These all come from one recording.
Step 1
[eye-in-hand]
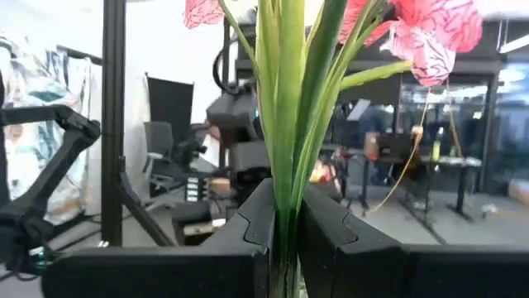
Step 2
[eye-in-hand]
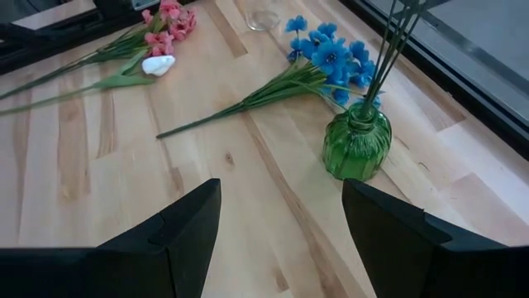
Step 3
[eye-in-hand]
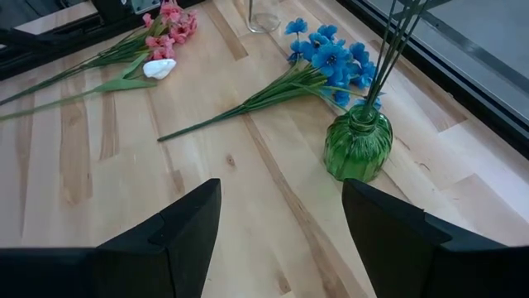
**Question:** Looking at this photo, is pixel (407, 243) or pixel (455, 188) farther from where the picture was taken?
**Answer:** Pixel (455, 188)

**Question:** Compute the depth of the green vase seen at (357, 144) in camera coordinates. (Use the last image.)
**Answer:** Approximately 0.25 m

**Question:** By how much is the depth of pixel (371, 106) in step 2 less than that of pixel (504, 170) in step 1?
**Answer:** 3.86 m

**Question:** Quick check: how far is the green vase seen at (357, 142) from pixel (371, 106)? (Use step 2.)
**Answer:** Approximately 0.03 m

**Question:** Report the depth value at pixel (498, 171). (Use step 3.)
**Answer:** Approximately 0.27 m

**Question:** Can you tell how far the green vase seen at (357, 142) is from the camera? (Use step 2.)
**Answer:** Approximately 0.25 m

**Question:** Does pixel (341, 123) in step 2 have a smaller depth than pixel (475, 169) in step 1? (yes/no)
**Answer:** Yes

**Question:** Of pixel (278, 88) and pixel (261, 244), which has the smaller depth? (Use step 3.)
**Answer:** Pixel (261, 244)

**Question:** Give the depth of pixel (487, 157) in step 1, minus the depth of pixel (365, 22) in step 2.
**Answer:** 3.68 m

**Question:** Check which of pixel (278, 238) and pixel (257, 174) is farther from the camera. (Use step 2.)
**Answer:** Pixel (257, 174)

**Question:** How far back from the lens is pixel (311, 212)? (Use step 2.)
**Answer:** Approximately 0.28 m

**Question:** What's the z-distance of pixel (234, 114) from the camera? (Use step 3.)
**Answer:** Approximately 0.36 m

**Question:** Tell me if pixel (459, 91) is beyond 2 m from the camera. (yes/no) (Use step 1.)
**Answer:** Yes

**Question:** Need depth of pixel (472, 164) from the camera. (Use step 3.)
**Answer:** Approximately 0.28 m

